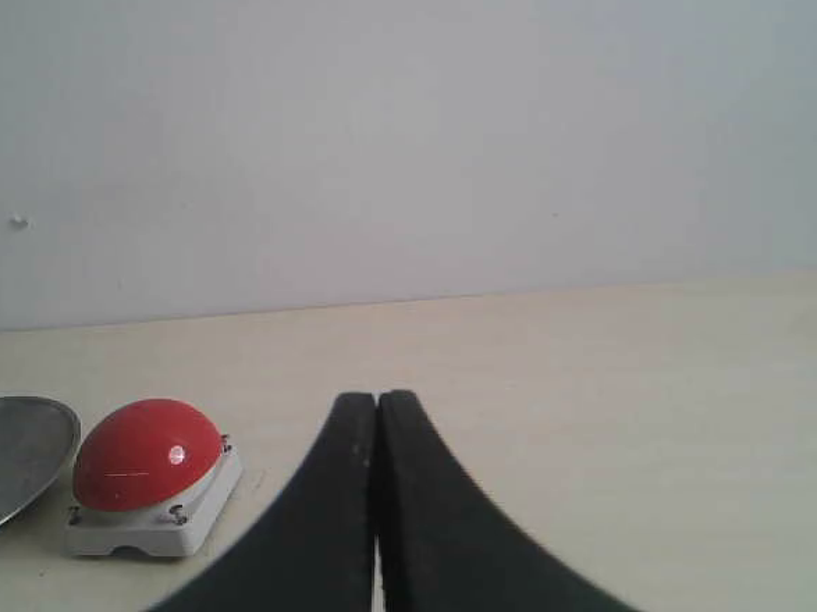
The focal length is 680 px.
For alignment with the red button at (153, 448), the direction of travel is left.
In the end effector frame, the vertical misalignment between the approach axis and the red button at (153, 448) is 18.1 centimeters down.
